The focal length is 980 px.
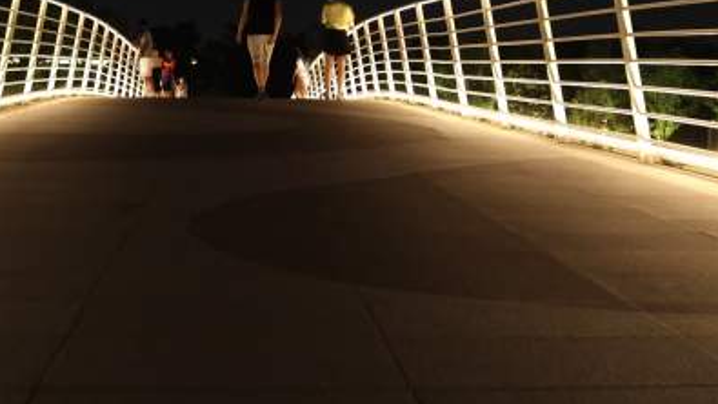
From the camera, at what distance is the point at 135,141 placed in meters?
8.94

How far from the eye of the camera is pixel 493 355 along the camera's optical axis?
10.4 feet

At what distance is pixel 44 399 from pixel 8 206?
9.72 ft

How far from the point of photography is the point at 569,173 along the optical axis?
24.2 ft

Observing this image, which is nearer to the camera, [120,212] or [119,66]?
[120,212]

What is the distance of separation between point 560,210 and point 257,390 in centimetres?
336

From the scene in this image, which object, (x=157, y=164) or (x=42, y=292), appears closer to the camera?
(x=42, y=292)

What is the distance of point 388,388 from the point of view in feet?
9.40

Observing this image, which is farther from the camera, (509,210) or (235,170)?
(235,170)

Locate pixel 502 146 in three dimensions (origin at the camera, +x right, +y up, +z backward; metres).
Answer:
(1.31, 0.51, -9.14)

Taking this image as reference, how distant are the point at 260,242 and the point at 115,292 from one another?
108cm

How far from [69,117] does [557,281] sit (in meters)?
8.57

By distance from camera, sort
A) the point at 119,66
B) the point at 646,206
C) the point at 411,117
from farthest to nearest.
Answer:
1. the point at 119,66
2. the point at 411,117
3. the point at 646,206

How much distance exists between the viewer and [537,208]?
5839mm

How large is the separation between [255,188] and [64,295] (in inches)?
109

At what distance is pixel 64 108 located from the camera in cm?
1292

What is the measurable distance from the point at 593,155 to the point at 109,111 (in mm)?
6492

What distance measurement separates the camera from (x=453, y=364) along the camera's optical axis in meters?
3.09

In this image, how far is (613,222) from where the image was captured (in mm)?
5442

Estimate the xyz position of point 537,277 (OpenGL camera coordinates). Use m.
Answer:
(0.73, -0.31, -4.18)

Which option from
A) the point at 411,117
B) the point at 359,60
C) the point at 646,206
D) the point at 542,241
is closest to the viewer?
the point at 542,241

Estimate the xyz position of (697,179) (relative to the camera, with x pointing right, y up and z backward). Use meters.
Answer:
(2.38, 0.17, -7.21)

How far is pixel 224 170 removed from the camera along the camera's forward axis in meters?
7.15
